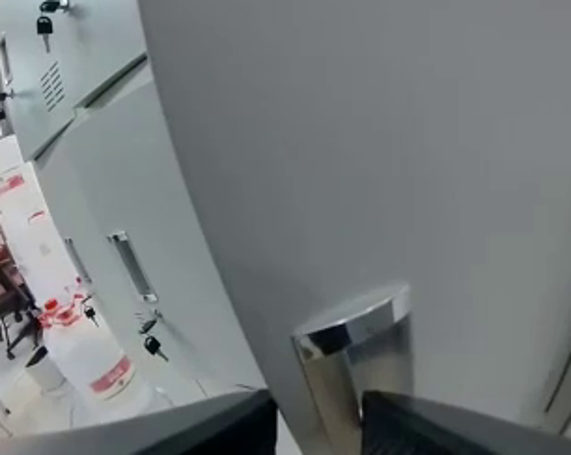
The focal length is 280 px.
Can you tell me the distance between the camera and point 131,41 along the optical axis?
26.5 cm

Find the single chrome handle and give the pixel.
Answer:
(351, 349)

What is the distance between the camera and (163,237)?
0.338 metres

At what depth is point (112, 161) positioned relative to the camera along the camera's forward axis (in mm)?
321

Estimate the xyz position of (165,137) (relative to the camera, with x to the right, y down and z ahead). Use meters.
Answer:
(-0.125, -0.095, 0.282)

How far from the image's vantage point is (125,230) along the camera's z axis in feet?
1.171

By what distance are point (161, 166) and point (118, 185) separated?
0.271 ft

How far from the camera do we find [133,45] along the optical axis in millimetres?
265

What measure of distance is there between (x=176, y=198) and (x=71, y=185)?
0.292 meters

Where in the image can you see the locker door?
[366,69]

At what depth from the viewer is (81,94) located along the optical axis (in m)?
0.328

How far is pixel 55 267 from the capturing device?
1291 mm

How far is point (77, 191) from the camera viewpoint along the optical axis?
0.437 metres

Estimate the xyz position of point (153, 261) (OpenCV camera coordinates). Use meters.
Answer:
(-0.177, 0.044, 0.362)

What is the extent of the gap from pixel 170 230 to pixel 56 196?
363 millimetres
